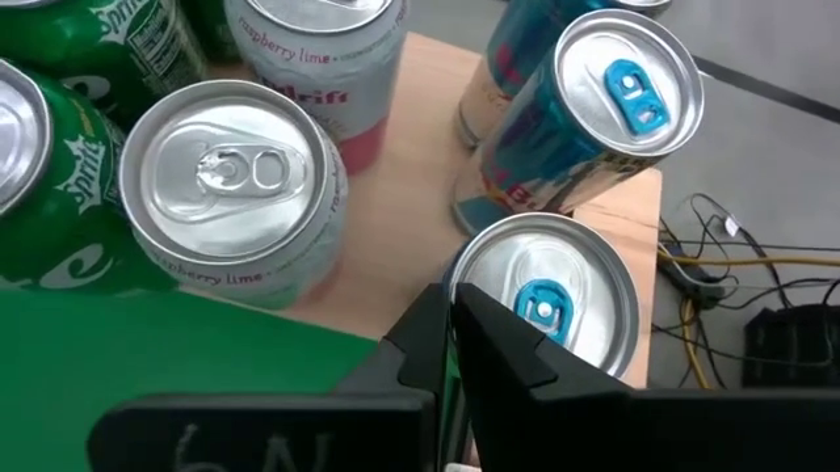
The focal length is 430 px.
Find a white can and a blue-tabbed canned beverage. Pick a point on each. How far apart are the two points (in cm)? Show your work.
White can: at (234, 177), depth ≈ 11.6 cm
Blue-tabbed canned beverage: at (605, 113), depth ≈ 13.0 cm
Difference across the image ≈ 11.0 cm
Depth difference = 13.0 − 11.6 = 1.4 cm
Distance = √(difference across the image² + depth difference²) = √(11.0² + 1.4²) = 11.1 cm
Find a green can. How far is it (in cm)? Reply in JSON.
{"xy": [68, 248], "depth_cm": 12.3}
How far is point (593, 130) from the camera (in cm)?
12.5
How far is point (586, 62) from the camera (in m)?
0.133
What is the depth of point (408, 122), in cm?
26.1
